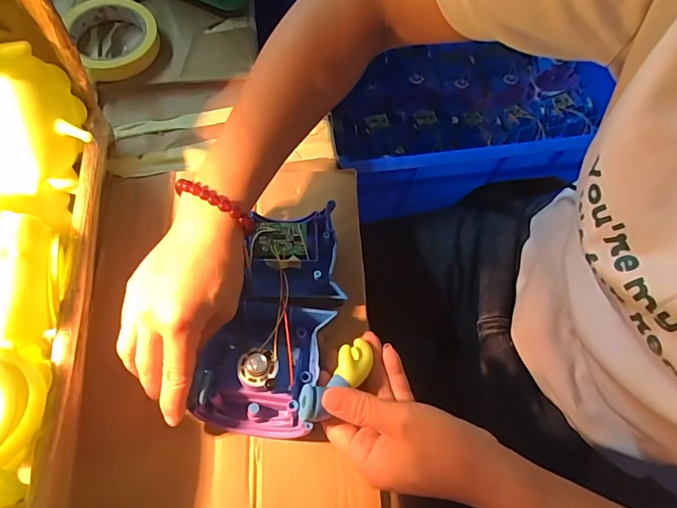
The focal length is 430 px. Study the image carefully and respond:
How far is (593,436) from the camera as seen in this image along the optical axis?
385 millimetres

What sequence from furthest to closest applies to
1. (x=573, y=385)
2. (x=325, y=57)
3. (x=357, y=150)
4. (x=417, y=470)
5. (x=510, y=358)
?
(x=357, y=150)
(x=510, y=358)
(x=573, y=385)
(x=325, y=57)
(x=417, y=470)

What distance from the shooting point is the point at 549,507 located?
24.3 centimetres

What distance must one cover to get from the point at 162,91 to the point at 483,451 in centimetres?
42.4

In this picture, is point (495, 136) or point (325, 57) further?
point (495, 136)

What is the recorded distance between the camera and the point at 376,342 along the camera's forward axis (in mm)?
317

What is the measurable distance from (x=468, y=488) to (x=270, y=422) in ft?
0.43

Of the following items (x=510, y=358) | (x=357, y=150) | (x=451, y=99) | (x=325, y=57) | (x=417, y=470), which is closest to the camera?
(x=417, y=470)

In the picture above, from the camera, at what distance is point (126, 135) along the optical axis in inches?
16.08

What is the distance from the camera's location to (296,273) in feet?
1.09

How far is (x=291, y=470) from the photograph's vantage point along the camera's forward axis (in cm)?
29.3

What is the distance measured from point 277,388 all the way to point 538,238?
31.3 cm

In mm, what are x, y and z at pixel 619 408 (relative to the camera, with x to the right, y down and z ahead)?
(203, 112, 335)

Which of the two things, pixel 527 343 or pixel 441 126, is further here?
pixel 441 126

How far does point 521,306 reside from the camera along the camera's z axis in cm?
42.8

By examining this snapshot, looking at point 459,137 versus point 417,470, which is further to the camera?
point 459,137

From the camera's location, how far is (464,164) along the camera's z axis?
52.5cm

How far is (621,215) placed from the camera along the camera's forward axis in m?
0.27

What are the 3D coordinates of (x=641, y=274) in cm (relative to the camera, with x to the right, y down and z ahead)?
(16.9, 1.2, 26.0)

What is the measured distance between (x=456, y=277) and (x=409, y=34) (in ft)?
0.96

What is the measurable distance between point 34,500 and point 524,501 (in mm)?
261

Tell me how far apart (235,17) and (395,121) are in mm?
420

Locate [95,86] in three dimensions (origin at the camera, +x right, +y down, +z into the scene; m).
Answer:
(-0.254, -0.175, 0.423)
